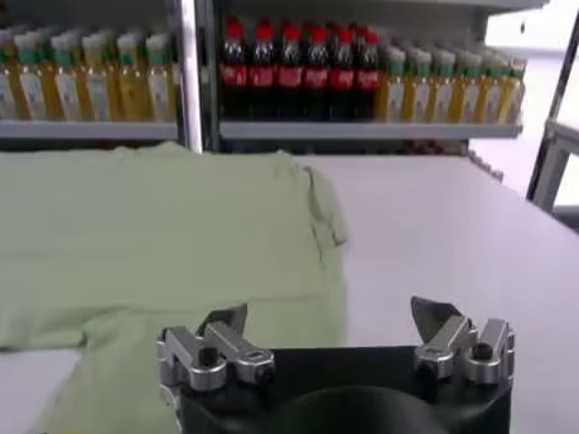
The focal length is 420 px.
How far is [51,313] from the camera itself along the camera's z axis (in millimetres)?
291

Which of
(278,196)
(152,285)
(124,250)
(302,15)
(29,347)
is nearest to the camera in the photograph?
(29,347)

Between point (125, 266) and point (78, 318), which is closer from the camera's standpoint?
point (78, 318)

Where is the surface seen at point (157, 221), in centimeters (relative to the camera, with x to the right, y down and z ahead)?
(-12.0, 0.4, 39.2)

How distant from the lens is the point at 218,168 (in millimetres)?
496

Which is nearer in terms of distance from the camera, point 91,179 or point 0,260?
point 0,260

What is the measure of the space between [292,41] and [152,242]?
0.534 meters

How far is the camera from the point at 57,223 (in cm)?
38.5

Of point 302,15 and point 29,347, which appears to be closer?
point 29,347

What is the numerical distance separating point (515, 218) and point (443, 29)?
84.6 centimetres

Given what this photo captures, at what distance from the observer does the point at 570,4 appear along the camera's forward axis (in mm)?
1616

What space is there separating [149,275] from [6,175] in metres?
0.255

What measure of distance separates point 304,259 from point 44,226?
0.760 ft

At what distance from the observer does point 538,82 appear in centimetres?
170.7

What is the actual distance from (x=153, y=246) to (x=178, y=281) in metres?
0.056

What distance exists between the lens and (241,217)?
40.3cm

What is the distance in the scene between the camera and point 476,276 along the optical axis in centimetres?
32.8

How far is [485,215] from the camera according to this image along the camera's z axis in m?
0.417

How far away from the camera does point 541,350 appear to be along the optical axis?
0.857 feet

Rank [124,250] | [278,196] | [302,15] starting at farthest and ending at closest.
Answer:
[302,15] > [278,196] > [124,250]

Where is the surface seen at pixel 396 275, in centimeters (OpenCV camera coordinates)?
(8.6, 4.7, 33.0)

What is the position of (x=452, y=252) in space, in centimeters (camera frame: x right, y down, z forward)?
(14.4, 3.2, 35.8)

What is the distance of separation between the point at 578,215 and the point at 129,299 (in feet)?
7.579
